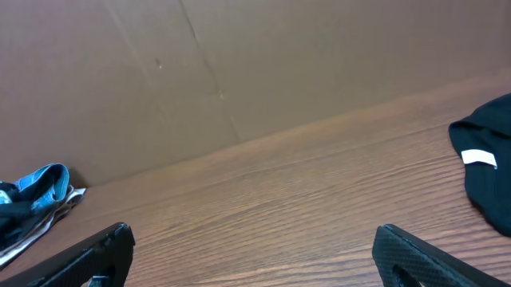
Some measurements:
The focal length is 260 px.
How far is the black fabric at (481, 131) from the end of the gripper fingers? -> roughly 0.44 metres
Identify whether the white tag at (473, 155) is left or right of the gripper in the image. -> right
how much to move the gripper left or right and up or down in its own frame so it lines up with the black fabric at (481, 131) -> 0.33 metres to the right and 0.07 metres down
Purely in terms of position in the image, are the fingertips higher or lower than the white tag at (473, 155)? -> lower
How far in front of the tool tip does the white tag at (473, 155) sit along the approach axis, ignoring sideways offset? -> roughly 0.24 metres
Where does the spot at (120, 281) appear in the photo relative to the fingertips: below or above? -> below
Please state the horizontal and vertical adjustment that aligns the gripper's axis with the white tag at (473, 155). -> 0.29 metres to the right and 0.09 metres down
